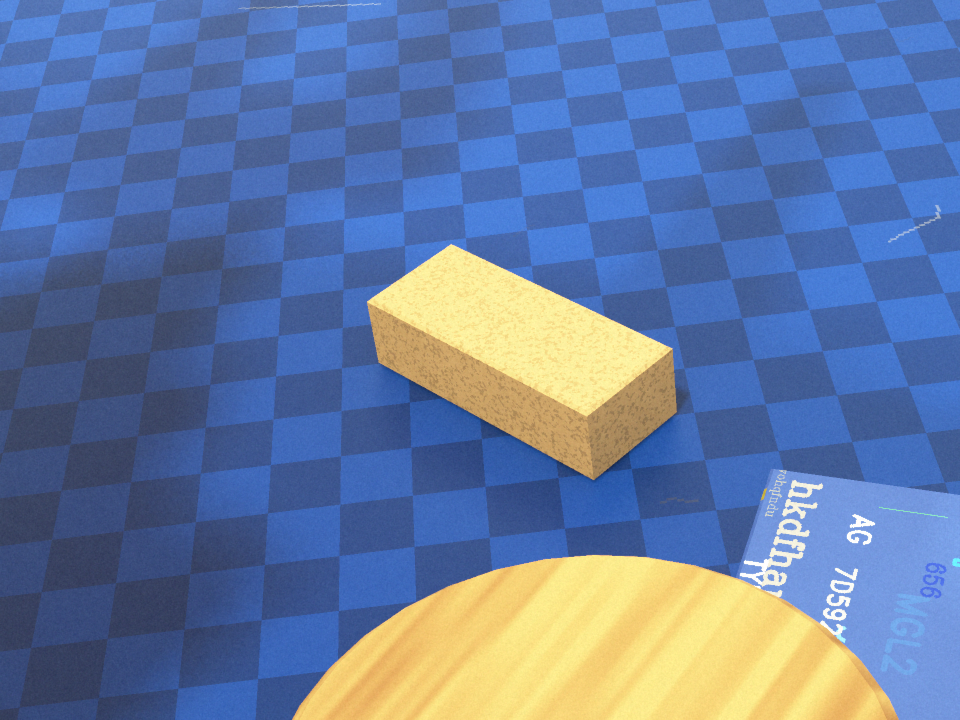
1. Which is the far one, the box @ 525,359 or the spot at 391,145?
The spot at 391,145
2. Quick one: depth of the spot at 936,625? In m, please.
Roughly 0.334m
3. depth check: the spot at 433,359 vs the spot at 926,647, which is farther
The spot at 433,359
